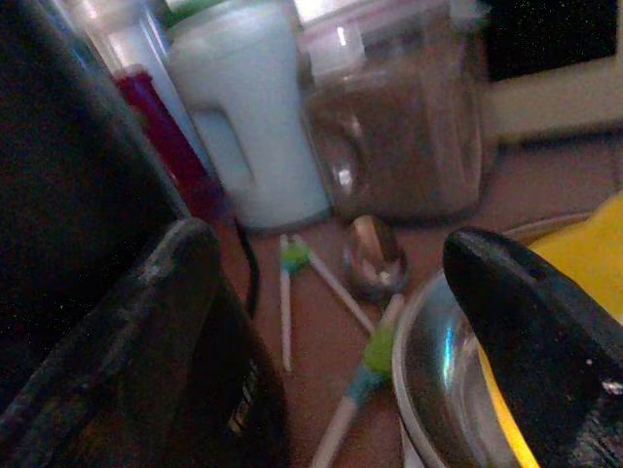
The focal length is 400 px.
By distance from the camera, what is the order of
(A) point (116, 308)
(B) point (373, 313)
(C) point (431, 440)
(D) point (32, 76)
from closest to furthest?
(A) point (116, 308) < (D) point (32, 76) < (C) point (431, 440) < (B) point (373, 313)

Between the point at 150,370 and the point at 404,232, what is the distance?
0.254m

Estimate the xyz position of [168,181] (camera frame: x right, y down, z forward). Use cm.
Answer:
(-4.6, -1.6, 12.4)

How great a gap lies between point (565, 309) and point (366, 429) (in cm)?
13.1

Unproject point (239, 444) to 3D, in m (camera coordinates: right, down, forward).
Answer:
(-0.026, 0.072, 0.136)

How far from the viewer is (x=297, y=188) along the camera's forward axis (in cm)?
34.4

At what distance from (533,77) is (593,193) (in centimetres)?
9.7

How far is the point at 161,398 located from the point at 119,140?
0.227 ft

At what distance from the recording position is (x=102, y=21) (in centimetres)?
44.7

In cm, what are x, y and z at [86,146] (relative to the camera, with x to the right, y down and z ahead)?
(-5.6, -2.1, 9.6)

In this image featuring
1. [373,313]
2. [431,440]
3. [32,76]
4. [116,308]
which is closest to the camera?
[116,308]

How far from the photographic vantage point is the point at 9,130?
3.23 inches

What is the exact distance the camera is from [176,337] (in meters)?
0.074

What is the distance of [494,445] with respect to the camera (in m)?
0.142

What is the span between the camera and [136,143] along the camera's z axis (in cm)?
11.1

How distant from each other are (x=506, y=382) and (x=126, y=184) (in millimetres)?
99

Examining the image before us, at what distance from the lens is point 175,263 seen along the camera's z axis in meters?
0.077

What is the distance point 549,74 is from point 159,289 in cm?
32.0

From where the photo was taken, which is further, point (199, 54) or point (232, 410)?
point (199, 54)

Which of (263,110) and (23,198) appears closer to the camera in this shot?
(23,198)

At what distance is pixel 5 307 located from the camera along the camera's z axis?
3.04 inches

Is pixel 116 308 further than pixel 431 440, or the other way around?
pixel 431 440

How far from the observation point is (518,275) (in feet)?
0.240
